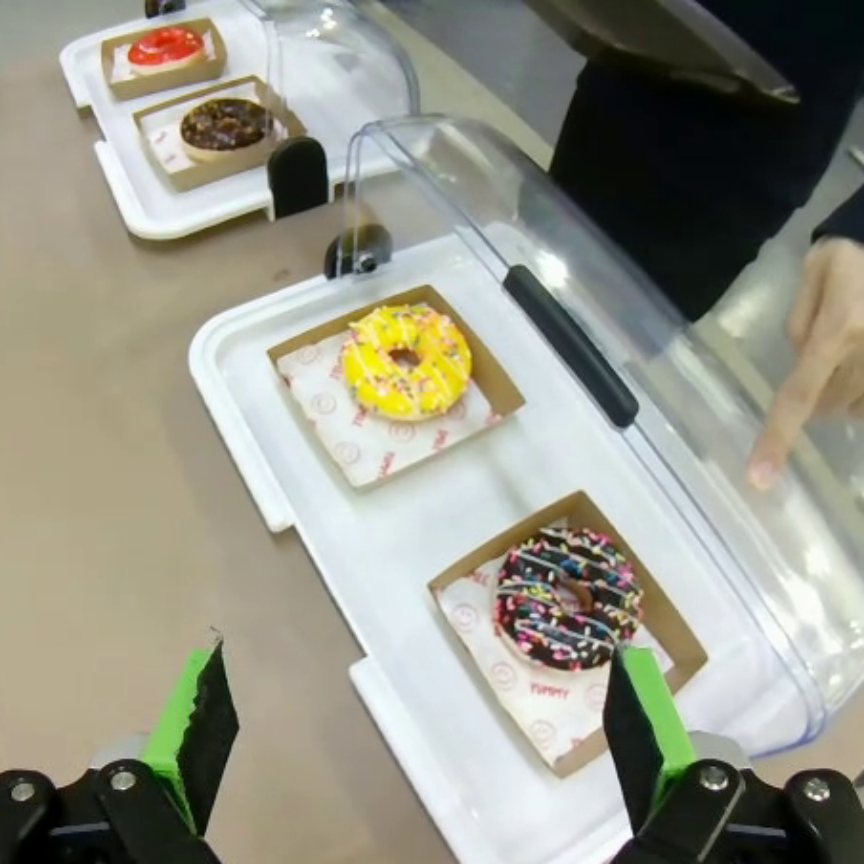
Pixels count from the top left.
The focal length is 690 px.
Could a parallel gripper set to 5cm close around the yellow sprinkled donut? True or false?
Answer:
False
what is distance of the yellow sprinkled donut to the camera
Answer:
49.9cm
